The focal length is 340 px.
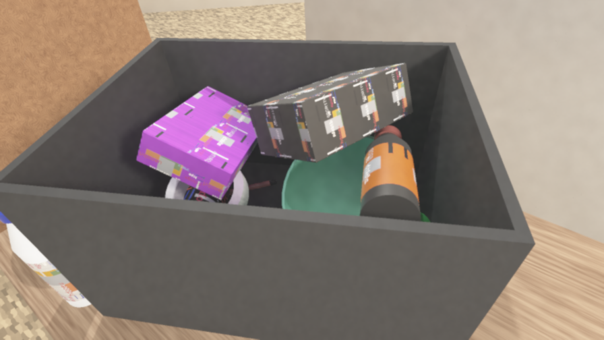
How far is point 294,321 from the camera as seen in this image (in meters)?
0.339

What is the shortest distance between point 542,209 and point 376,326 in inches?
28.44

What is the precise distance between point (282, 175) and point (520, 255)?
0.405 m

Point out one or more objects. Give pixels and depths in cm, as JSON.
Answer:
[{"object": "bottle", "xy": [389, 179], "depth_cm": 27.6}, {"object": "box", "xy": [201, 142], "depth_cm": 37.0}]

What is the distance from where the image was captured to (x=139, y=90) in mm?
441

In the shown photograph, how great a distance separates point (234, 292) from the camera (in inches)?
12.50

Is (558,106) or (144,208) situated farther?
(558,106)

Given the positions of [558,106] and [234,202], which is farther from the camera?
[558,106]

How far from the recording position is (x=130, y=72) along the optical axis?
1.379ft

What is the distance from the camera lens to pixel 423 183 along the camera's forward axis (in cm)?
51.3

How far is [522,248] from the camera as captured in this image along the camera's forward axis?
0.698ft

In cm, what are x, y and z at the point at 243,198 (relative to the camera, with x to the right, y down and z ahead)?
(-7.1, 3.5, 41.8)

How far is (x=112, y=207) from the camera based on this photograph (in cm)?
25.5

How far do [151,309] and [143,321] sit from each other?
4.3 centimetres

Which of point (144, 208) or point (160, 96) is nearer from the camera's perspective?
point (144, 208)

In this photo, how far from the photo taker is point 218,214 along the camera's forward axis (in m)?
0.240

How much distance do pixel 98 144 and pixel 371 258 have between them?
0.317 metres

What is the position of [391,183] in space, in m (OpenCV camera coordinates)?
(0.071, 0.010, 0.271)
